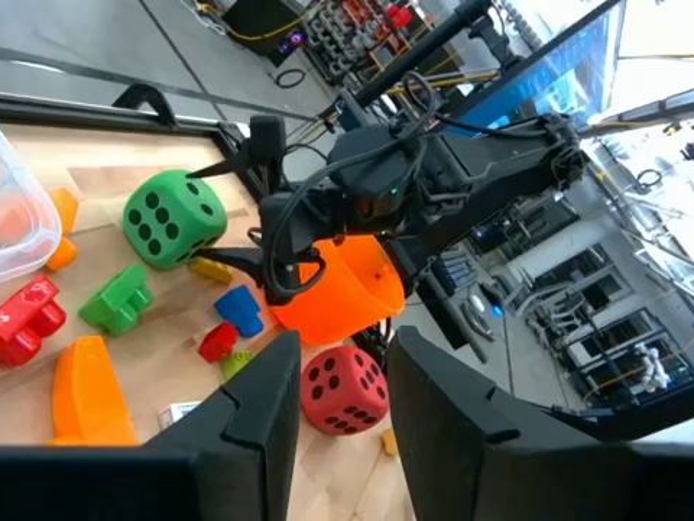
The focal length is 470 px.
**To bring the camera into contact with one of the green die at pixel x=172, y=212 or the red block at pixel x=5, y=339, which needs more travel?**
The green die.

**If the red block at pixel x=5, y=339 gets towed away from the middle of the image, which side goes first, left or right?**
Left.

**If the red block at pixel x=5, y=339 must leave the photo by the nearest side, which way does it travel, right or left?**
Left.

